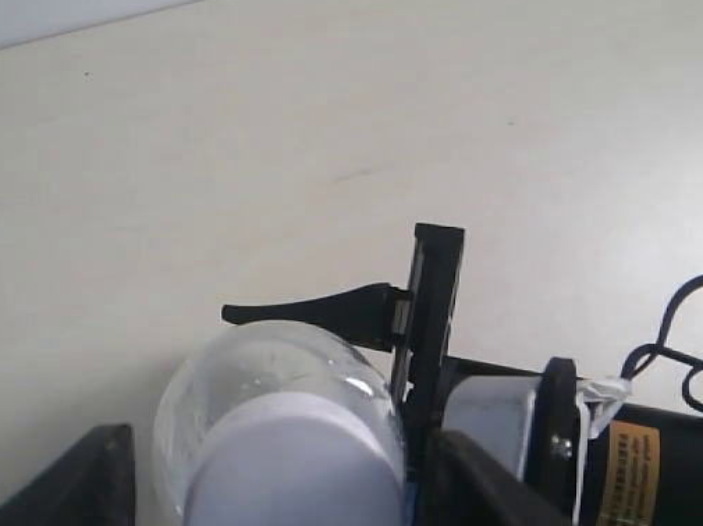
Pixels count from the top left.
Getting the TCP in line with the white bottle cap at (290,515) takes 0.0 centimeters to the right and 0.2 centimeters down.
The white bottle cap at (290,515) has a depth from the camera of 11.4 centimeters.
